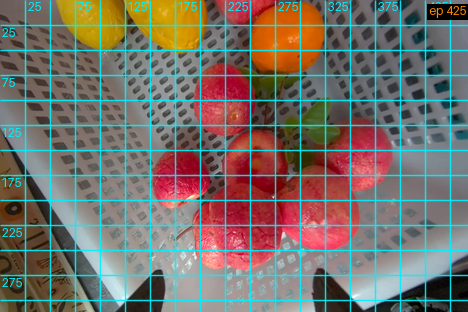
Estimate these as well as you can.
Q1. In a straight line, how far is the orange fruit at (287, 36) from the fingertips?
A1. ~154 mm

